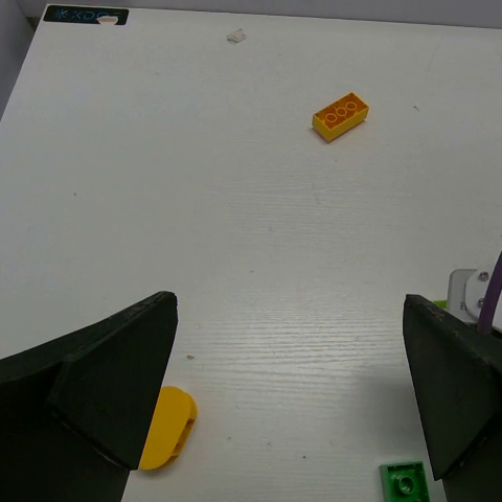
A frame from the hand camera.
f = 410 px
- Looking at this frame, how far are the fingertips from the dark green lego at 405,481?
- Close to 266 mm.
